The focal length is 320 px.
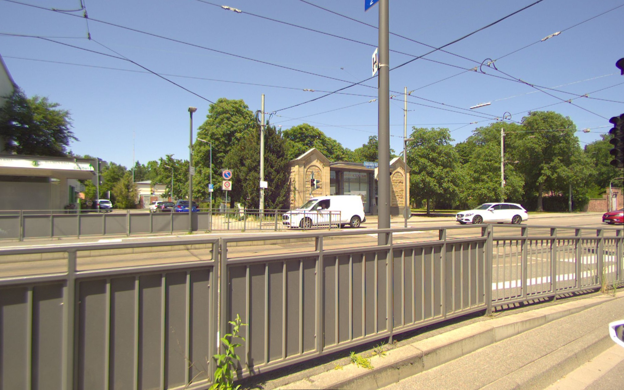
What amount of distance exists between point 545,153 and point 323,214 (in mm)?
43041

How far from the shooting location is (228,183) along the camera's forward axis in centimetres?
2177

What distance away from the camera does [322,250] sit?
364 inches

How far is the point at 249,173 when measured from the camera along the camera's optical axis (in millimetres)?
23038

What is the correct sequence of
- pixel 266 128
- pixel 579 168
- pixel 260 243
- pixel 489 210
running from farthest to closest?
pixel 579 168 > pixel 266 128 > pixel 489 210 > pixel 260 243

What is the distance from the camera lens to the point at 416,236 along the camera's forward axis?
13.3 meters

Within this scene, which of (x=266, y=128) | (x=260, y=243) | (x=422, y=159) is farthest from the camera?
(x=422, y=159)

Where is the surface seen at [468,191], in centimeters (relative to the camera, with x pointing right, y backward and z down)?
(1968, -4084, -77)

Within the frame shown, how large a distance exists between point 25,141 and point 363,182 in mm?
26689

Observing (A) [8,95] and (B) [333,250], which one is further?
(A) [8,95]

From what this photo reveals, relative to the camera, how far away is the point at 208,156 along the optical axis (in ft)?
126

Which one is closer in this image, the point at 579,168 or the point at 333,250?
the point at 333,250

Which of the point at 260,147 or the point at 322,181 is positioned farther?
the point at 322,181

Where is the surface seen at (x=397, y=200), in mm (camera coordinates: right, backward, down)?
(7770, -29763, 229)

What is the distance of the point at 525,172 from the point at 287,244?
53.3 meters

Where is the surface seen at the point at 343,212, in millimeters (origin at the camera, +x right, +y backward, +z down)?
(1616, -17874, 798)

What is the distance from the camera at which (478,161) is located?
40303mm

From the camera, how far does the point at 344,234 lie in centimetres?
1334

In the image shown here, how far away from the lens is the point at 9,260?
25.3 ft

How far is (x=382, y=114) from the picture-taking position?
2867mm

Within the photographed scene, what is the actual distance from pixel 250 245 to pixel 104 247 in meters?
4.05

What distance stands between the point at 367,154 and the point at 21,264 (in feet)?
125

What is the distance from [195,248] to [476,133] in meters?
53.2
